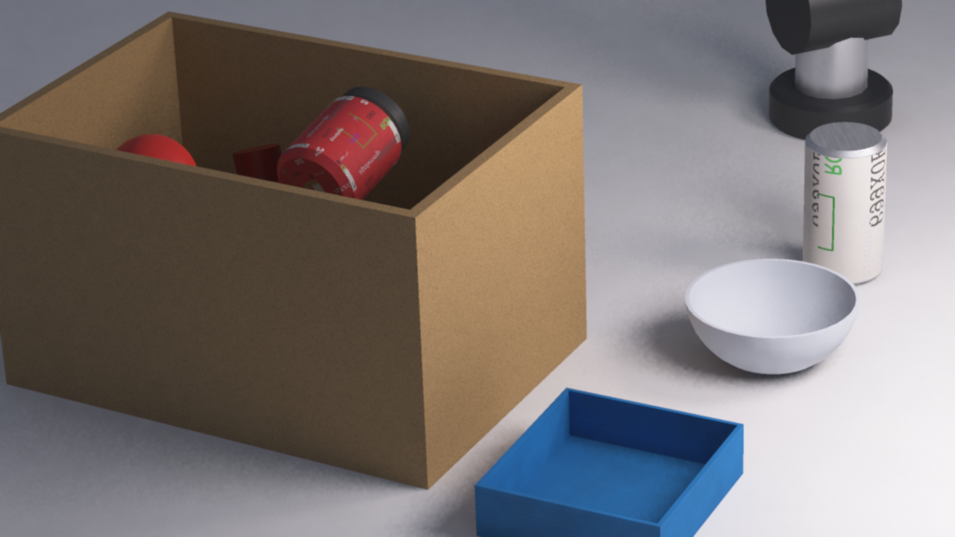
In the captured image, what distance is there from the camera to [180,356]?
86.69 inches

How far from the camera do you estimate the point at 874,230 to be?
2.390 m

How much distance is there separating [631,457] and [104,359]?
412 millimetres

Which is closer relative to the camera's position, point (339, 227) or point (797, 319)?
point (339, 227)

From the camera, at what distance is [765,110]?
2737mm

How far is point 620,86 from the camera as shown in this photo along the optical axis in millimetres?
2798

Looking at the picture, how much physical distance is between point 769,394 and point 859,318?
0.148m

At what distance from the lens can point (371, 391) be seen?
6.971ft

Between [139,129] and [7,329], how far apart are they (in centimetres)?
21.4

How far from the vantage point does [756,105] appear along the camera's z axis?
2.747 m

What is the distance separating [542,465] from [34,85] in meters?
0.901

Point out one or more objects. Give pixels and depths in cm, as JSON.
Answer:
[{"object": "cylinder", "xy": [258, 162], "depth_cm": 229.8}, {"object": "bowl", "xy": [772, 313], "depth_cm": 233.9}]

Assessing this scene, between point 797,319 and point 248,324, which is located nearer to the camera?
point 248,324

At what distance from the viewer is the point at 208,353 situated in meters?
2.186

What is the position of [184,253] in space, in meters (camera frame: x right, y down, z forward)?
(-0.215, -0.011, 2.157)

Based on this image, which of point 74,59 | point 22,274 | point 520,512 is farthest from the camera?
point 74,59

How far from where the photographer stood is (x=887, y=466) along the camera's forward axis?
2.146 meters

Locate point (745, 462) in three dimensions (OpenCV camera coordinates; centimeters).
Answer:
(19.8, 14.3, 215.9)
